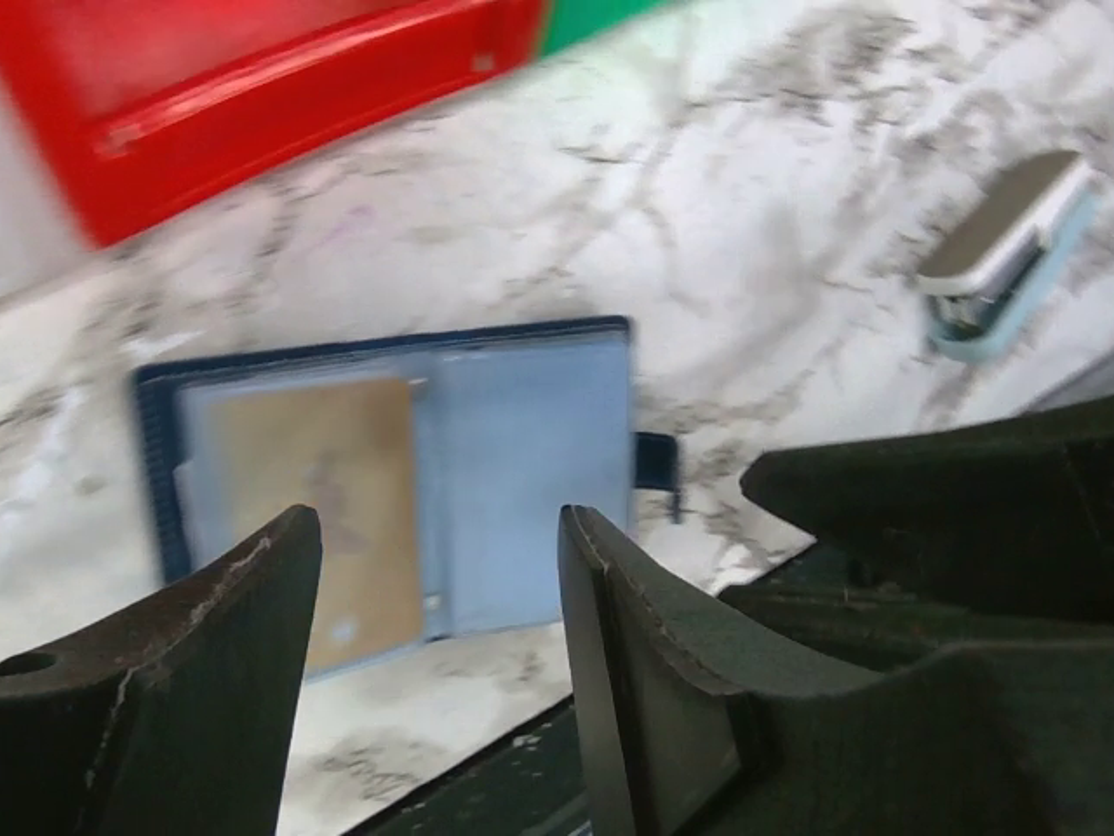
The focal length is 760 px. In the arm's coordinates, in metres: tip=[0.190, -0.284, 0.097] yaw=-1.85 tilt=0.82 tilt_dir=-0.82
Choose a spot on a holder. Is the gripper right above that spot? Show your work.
Holder: pixel (526, 471)
Spot straight below the gripper: (324, 448)
Gap right in the picture ≈ 0.066 m
Gap up in the picture ≈ -0.014 m
Picture right, in the arm's axes = (cos(yaw), sin(yaw)) = (cos(-1.85), sin(-1.85)) = (-0.276, -0.961)
Picture up, in the arm's axes = (-sin(yaw), cos(yaw)) = (0.961, -0.276)
Move = gap right * picture right + gap up * picture up = 0.066 * (-0.276, -0.961) + (-0.014) * (0.961, -0.276) = (-0.032, -0.060) m
New position = tip + move = (0.190, -0.284) + (-0.032, -0.060) = (0.158, -0.344) m
Length of the move = sqrt((-0.032)^2 + (-0.060)^2) = 0.068 m
Lined up (within 0.02 m)? 0.068 >= 0.02, so no
